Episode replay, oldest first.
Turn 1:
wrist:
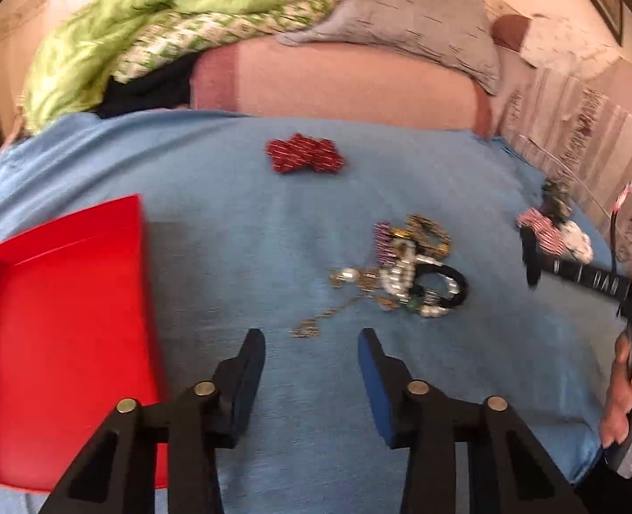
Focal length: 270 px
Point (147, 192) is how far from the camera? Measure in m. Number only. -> 0.265
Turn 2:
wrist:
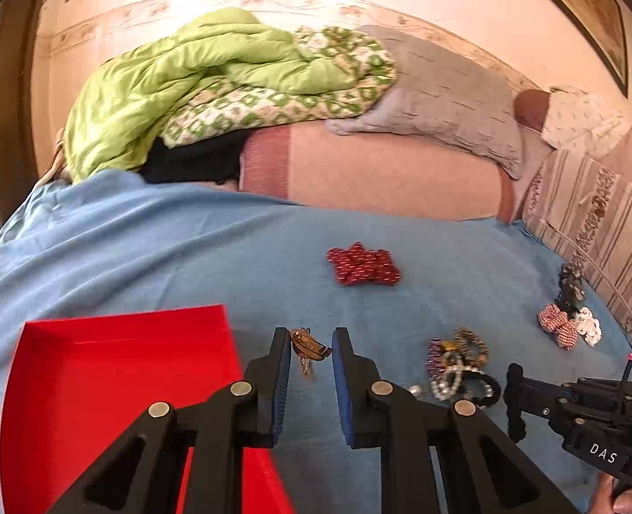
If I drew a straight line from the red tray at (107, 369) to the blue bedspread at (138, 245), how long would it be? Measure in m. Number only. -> 0.216
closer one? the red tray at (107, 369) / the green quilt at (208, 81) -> red tray
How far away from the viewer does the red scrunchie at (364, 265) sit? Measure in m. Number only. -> 0.355
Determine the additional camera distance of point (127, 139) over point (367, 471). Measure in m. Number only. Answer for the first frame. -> 0.241
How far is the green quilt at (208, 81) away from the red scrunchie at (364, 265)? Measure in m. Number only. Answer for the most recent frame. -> 0.551
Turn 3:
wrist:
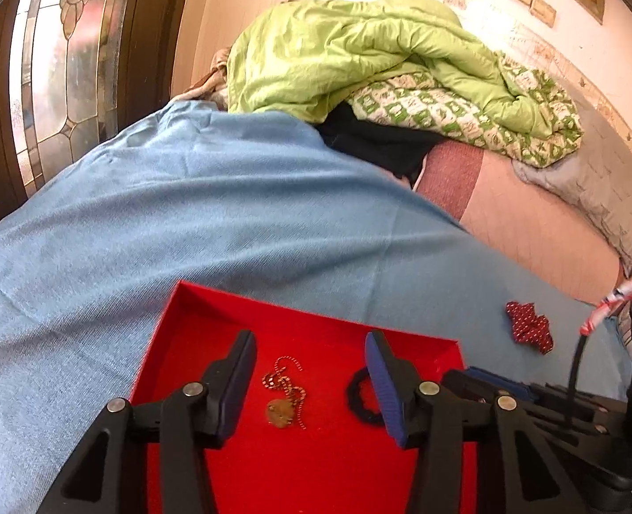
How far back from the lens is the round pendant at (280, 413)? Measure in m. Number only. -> 0.151
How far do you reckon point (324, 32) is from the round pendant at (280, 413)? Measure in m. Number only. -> 0.609
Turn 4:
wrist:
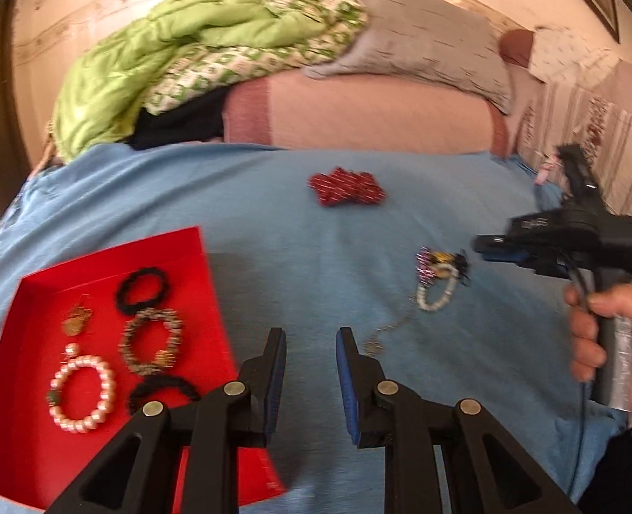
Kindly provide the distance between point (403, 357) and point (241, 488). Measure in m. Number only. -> 0.148
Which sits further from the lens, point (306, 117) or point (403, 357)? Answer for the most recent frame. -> point (306, 117)
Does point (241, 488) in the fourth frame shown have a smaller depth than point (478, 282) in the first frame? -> Yes.
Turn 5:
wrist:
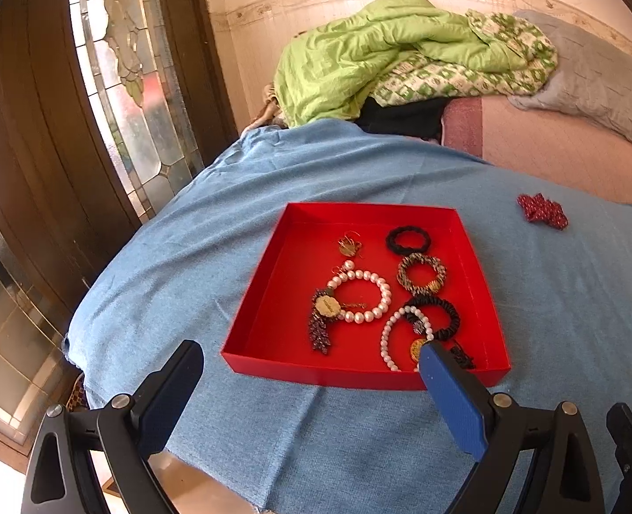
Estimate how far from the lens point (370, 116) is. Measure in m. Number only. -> 0.665
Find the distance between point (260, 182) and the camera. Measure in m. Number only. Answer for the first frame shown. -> 0.300
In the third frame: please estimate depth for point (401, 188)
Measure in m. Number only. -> 0.458
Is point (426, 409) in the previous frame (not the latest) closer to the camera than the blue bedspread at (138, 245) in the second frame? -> Yes.
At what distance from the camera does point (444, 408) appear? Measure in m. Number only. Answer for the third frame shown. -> 0.062
